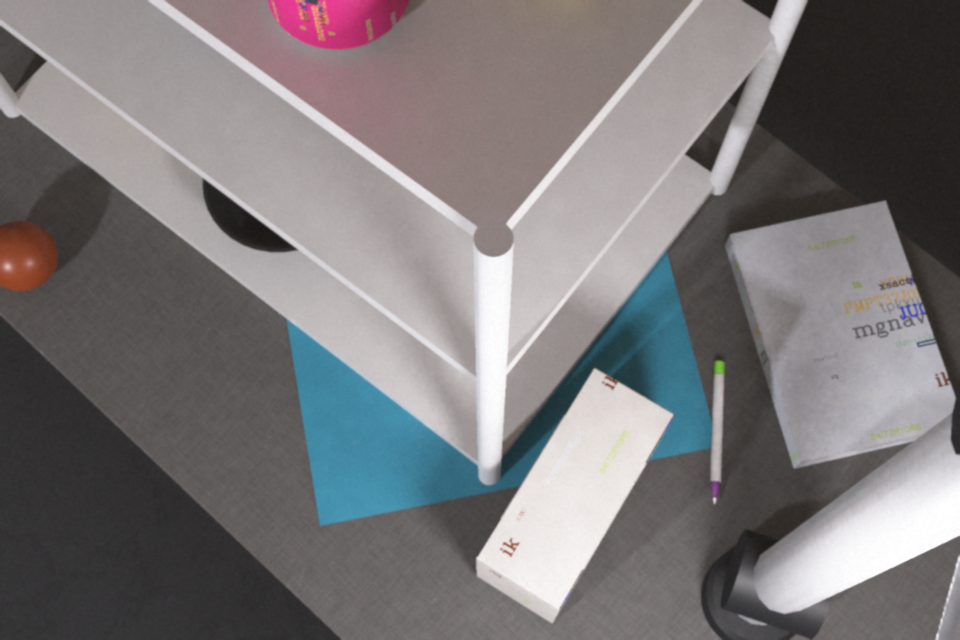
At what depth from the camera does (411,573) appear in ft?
3.271

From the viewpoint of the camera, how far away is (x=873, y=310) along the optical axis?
1.037 meters

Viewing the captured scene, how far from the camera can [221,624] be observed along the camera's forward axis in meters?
1.640

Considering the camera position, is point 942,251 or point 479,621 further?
point 942,251

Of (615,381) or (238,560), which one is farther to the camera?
(238,560)

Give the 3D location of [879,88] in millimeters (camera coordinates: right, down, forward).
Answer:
(575, -333, 1877)

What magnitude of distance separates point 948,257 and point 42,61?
4.024 feet

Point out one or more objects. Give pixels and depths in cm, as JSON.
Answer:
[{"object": "ball", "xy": [25, 255], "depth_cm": 102.5}, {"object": "box", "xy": [572, 494], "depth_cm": 91.5}]

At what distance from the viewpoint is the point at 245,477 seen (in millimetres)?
1021

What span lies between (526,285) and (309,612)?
37.82 inches

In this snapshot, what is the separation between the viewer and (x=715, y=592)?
0.957 metres

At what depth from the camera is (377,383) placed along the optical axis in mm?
1029

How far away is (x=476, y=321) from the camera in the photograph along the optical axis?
65.1 cm

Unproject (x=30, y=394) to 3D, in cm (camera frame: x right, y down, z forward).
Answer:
(-59.9, 9.9, 173.6)

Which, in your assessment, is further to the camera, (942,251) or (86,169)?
(942,251)

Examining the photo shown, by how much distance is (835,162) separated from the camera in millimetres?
1840

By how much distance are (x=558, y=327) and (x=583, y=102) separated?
1.571 ft

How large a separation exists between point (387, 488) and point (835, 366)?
0.364 meters
